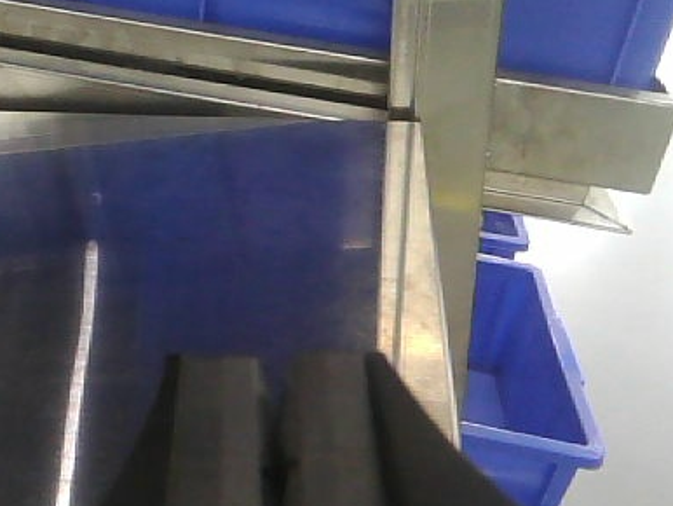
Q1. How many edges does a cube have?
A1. A cube has 12 edges.

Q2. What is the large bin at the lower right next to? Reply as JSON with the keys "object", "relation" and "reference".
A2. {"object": "blue bin", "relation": "next to", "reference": "metal table"}

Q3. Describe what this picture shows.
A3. A shiny metal work surface with a metal upright and rails stands beside blue plastic bins, with dark gripper fingers blurred at the bottom edge.

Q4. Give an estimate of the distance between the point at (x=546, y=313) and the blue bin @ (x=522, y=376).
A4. 0.098 m

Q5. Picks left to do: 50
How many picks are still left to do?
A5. 50 picks

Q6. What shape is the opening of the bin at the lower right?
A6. Its opening is roughly rectangular, with rounded corners.

